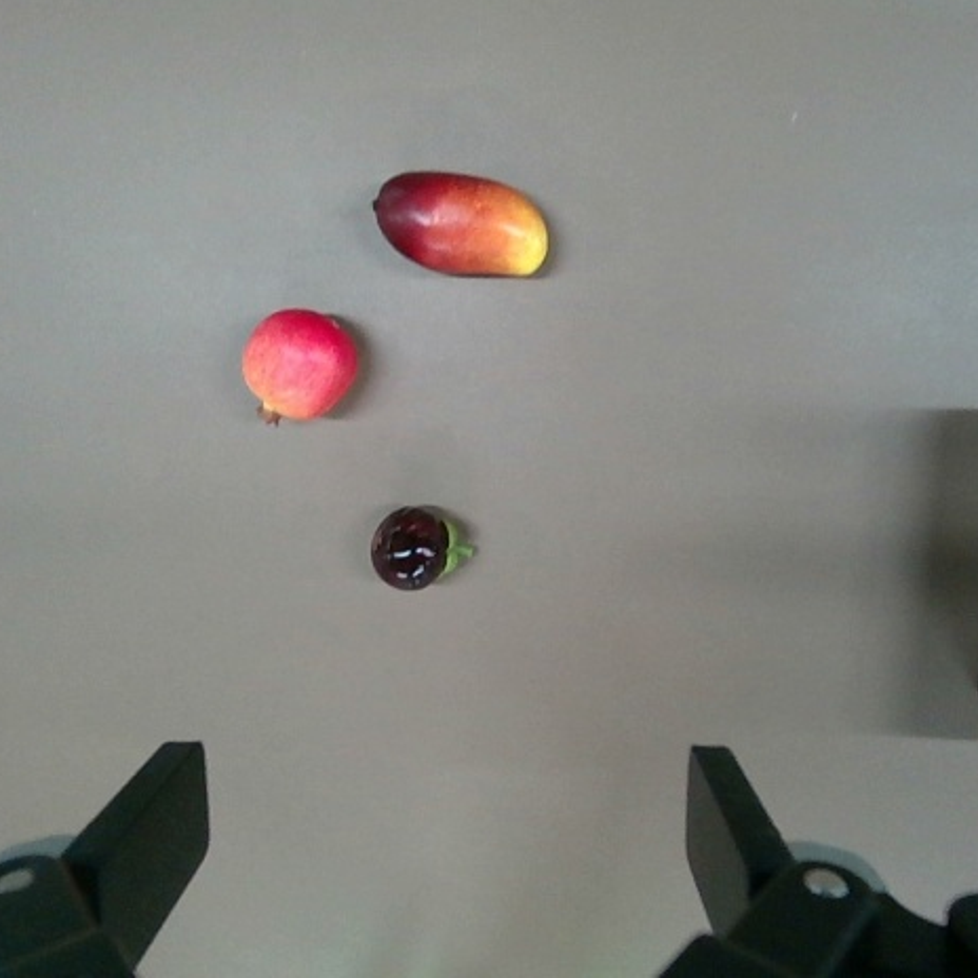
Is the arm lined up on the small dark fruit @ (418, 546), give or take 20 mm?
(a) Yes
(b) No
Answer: b
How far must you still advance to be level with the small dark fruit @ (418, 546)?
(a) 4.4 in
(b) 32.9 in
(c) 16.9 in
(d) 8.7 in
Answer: c
